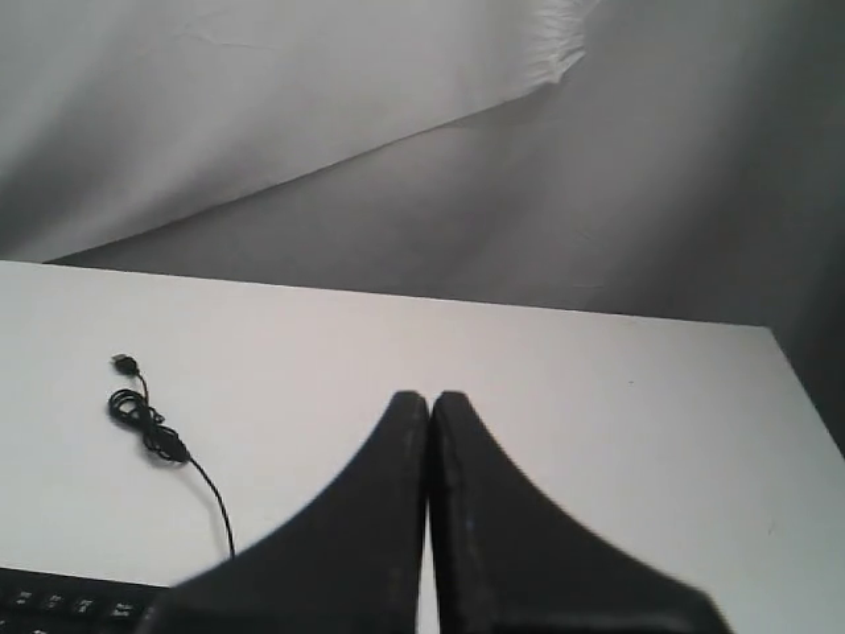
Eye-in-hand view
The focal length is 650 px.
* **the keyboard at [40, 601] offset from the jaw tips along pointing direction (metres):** 0.20
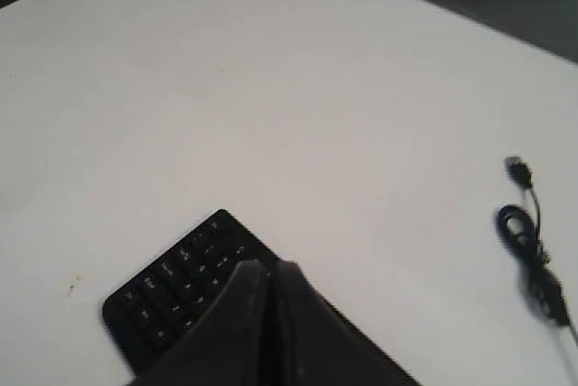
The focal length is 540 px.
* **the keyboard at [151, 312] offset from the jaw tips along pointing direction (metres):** 0.29
